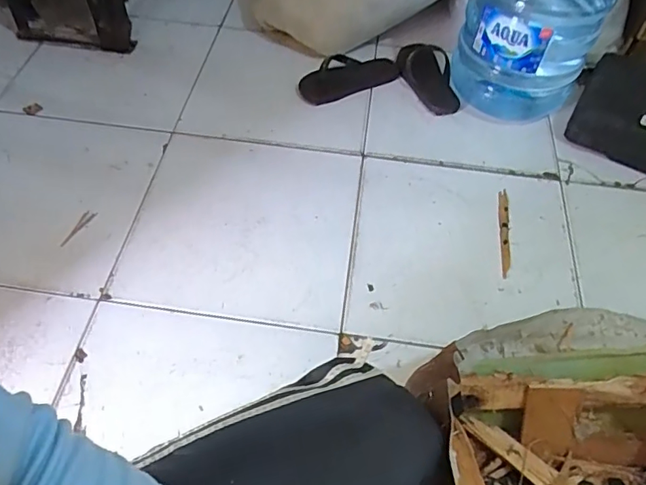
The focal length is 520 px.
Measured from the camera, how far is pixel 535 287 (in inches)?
34.25

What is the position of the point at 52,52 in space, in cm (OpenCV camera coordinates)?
(-58.9, -41.3, 112.8)

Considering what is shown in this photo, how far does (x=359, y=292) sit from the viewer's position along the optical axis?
0.86 meters

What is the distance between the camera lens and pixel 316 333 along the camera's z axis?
815mm

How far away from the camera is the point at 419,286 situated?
0.88 meters

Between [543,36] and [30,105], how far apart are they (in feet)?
3.26

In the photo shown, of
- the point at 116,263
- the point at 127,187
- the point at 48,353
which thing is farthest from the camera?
the point at 127,187

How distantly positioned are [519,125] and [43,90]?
3.285 feet

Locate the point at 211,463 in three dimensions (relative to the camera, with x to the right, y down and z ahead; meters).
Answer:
(-0.089, 0.176, 0.414)

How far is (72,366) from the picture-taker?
76.3 cm

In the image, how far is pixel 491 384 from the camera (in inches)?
24.70

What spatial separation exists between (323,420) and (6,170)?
82.2 cm

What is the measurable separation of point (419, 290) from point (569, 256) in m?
0.28

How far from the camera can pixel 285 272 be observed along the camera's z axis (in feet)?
2.90

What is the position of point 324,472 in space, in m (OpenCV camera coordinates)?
(0.001, 0.190, 0.428)

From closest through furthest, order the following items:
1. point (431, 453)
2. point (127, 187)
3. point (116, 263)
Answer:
point (431, 453)
point (116, 263)
point (127, 187)

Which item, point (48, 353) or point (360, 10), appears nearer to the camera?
point (48, 353)

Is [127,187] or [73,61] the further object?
[73,61]

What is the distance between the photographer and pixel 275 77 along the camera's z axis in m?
1.15

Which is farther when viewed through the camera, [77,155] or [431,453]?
[77,155]

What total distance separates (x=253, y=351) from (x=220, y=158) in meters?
0.41

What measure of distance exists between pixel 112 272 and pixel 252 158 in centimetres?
34.6

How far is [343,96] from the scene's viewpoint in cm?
116.1
